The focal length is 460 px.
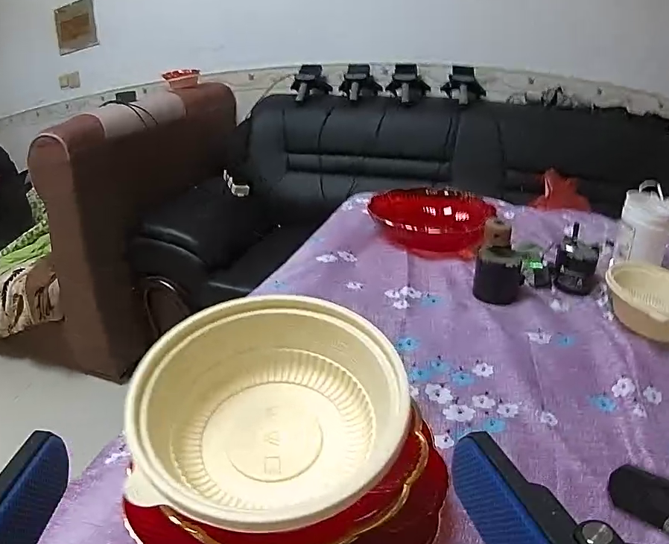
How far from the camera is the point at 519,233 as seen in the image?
692mm

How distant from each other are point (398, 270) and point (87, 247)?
103.3 centimetres

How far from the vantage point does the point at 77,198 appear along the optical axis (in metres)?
1.150

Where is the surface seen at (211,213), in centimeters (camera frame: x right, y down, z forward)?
(-40.8, -20.0, 149.7)

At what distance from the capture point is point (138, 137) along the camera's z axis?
1338mm

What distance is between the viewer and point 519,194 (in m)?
1.498

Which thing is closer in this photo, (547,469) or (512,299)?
(547,469)

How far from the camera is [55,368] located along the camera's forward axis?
155.5 centimetres

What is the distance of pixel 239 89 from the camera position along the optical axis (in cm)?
191.2

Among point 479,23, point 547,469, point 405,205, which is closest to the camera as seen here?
point 547,469

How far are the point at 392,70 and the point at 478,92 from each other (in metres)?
0.350

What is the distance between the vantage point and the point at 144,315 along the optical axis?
1526 millimetres

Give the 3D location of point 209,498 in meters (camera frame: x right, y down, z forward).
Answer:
(-0.062, 0.118, 0.212)

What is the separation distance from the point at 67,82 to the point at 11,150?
2.478 ft

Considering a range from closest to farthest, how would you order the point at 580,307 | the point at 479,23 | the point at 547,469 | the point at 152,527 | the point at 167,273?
1. the point at 152,527
2. the point at 547,469
3. the point at 580,307
4. the point at 167,273
5. the point at 479,23

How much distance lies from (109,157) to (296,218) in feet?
2.372

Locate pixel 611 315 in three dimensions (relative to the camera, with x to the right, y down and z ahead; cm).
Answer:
(34.6, 4.6, 49.2)

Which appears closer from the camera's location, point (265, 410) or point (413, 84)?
point (265, 410)

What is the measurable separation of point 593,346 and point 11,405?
1.785 meters

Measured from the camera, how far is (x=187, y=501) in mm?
168

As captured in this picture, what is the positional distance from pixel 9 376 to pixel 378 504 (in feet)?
6.138

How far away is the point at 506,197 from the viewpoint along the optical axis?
151.1cm

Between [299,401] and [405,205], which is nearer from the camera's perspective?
[299,401]
